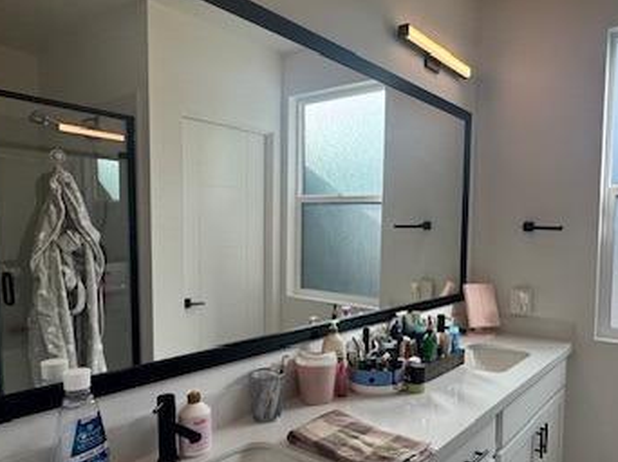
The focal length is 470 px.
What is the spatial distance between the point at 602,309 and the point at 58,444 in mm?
2112

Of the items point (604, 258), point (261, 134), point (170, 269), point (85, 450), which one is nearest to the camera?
point (85, 450)

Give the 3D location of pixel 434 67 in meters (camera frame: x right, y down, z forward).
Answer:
(0.58, -0.72, 2.09)

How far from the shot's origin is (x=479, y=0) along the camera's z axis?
2.39 m

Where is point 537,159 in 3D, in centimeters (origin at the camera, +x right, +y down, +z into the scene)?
(112, -34, 217)

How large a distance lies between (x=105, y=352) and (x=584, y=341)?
6.43 feet

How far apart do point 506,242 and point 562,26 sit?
1.03 m

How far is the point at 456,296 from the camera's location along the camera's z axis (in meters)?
2.29

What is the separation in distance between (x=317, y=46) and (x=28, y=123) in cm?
87

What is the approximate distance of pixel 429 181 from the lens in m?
2.15

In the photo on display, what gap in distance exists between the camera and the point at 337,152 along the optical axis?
1.73 meters

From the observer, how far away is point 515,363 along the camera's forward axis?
1857 mm

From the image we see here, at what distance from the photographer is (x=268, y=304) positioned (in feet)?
4.76

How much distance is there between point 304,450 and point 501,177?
175cm

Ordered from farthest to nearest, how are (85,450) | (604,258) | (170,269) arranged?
1. (604,258)
2. (170,269)
3. (85,450)

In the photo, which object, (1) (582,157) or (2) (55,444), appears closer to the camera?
(2) (55,444)

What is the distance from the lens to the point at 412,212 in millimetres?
2056

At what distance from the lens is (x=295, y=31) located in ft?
4.88

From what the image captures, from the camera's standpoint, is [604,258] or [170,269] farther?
[604,258]

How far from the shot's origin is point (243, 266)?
1415 mm

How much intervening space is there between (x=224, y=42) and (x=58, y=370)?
90 cm

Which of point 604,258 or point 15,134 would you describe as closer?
point 15,134

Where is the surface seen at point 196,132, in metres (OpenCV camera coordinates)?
(-0.28, -0.25, 1.32)
